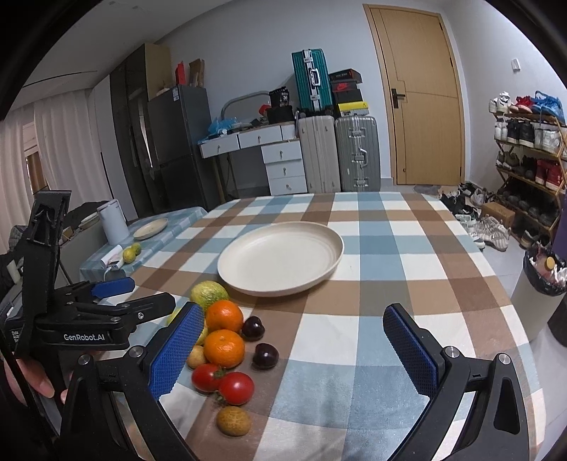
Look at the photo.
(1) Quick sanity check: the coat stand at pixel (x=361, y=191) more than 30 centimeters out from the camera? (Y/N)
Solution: There isn't a coat stand in this view.
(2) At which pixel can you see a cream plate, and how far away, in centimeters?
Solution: (x=280, y=257), 38.6 centimeters
